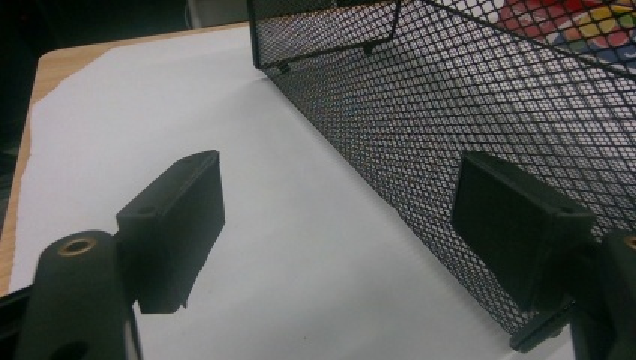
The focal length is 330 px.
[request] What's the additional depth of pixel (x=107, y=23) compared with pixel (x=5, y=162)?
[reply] 33.7cm
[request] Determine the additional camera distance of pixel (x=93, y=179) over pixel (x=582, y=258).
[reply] 15.3cm
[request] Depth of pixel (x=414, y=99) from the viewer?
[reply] 30.4cm
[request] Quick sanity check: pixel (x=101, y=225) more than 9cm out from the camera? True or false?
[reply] true
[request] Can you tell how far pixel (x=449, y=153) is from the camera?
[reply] 24.8cm
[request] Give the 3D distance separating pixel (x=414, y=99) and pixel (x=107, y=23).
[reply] 168.0cm
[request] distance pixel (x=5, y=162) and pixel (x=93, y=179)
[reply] 129.5cm
